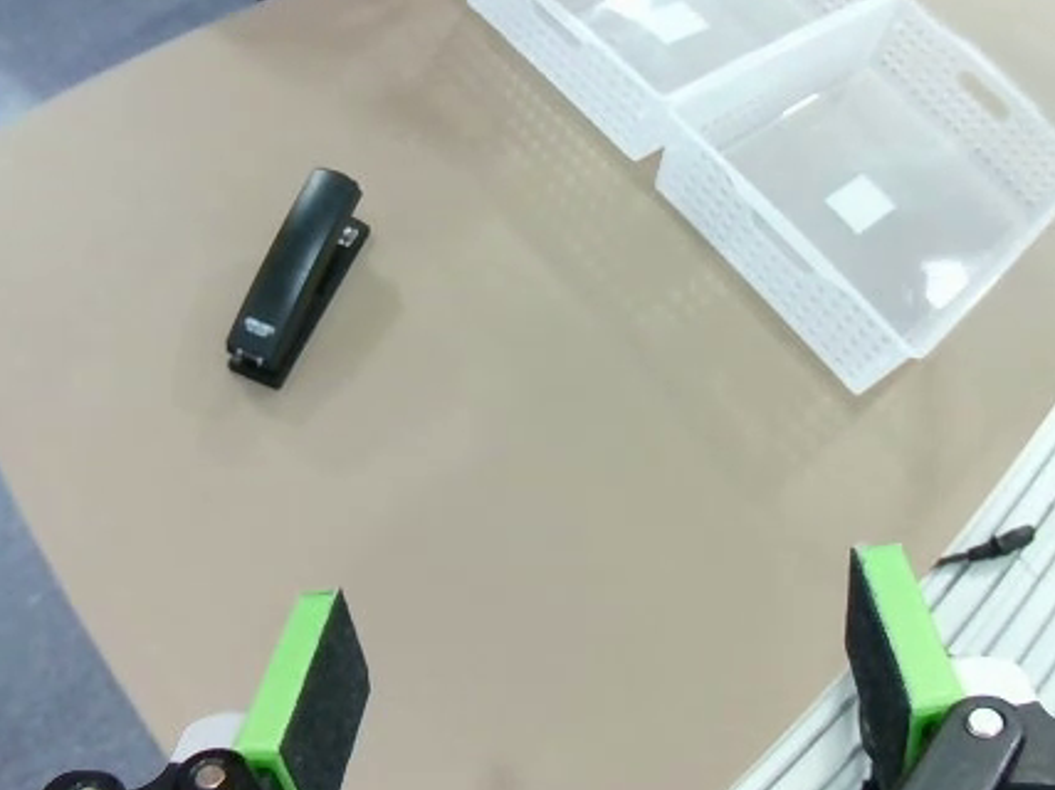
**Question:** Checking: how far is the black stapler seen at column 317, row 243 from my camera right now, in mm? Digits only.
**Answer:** 467

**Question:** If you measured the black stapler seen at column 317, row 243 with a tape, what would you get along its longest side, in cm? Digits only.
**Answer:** 11.9

